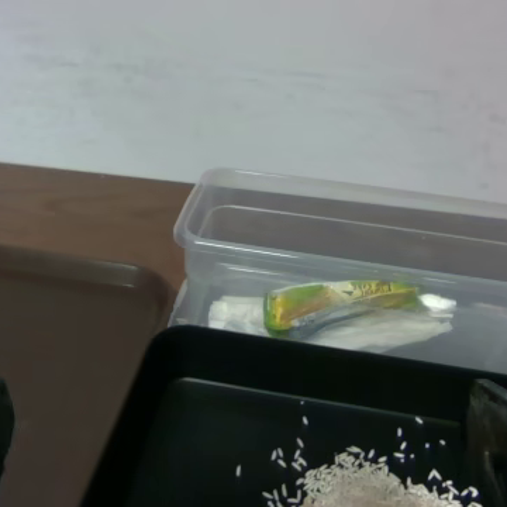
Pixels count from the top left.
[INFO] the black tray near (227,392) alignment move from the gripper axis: 4 millimetres left, then 145 millimetres down
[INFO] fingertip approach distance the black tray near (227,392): 171 millimetres
